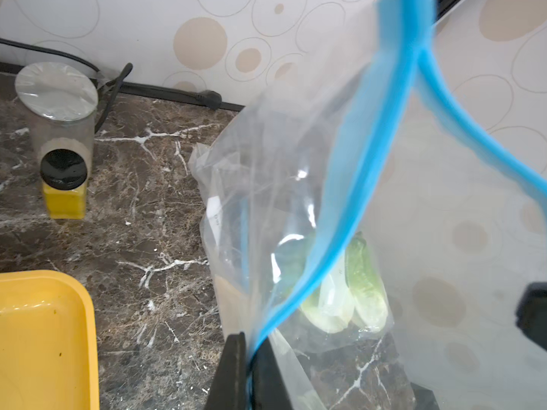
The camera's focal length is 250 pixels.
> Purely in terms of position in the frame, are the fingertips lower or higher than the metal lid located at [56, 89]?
lower
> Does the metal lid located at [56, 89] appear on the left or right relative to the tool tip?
left
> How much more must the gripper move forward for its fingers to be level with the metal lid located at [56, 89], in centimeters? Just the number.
22
